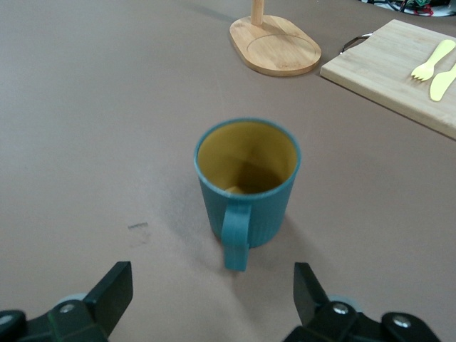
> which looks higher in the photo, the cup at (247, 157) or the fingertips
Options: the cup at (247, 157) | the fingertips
the cup at (247, 157)
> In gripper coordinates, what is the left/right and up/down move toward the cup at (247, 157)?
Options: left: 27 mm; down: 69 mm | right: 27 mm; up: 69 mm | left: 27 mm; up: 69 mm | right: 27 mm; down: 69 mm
right: 27 mm; up: 69 mm
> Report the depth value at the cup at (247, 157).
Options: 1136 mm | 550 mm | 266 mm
266 mm
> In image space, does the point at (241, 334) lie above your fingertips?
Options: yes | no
no
